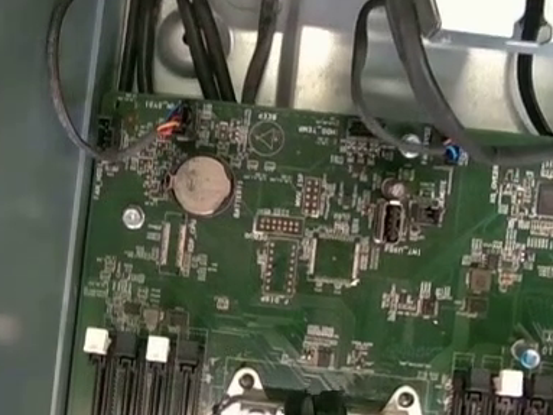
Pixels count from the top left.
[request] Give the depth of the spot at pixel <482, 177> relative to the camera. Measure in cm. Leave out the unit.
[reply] 20.0
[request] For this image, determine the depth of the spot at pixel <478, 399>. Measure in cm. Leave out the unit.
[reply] 18.9
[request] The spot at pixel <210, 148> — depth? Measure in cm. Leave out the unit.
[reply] 20.3
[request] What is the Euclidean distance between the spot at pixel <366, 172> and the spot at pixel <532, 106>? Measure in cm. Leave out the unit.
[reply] 6.4
